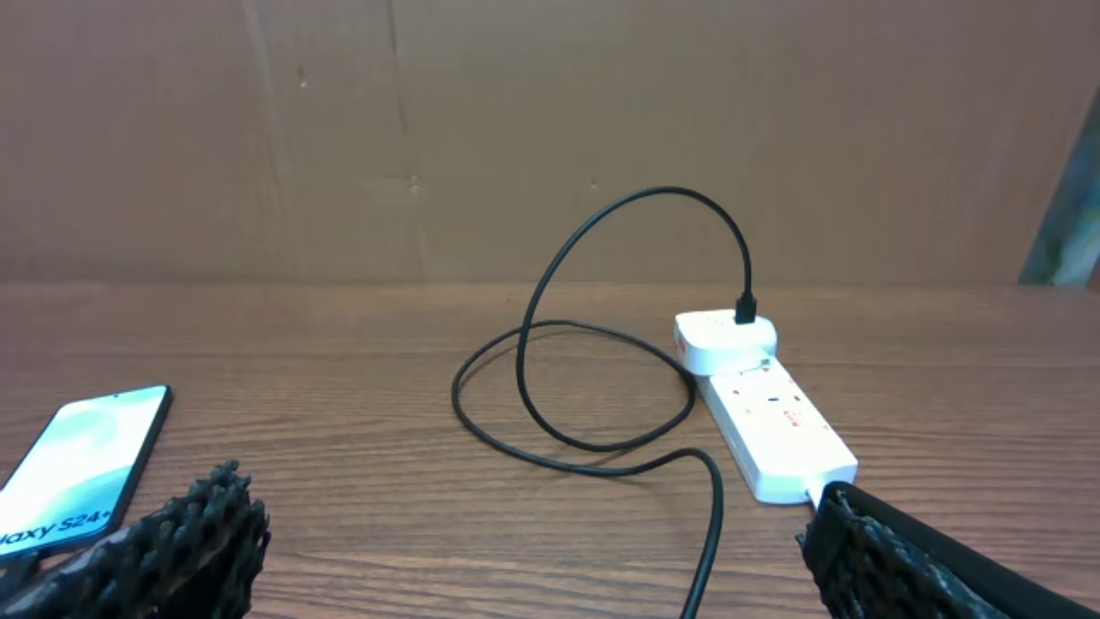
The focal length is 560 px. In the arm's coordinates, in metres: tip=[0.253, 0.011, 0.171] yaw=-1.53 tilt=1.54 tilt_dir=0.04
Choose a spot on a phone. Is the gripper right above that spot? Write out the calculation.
Phone: at (66, 492)
Where the gripper would land: below the image
Error right in the image ≈ -0.301 m
Error up in the image ≈ 0.183 m
Image right, in the arm's axes = (cos(yaw), sin(yaw)) = (cos(-1.53), sin(-1.53)) = (0.041, -0.999)
Image up, in the arm's axes = (-sin(yaw), cos(yaw)) = (0.999, 0.041)
Move = error right × image right + error up × image up = -0.301 × (0.041, -0.999) + 0.183 × (0.999, 0.041) = (0.170, 0.308) m
New position = tip + move = (0.253, 0.011) + (0.170, 0.308) = (0.423, 0.319) m
Length of the move = √(0.170² + 0.308²) = 0.352 m
Lined up (within 0.02 m)? 0.352 ≥ 0.02, so no
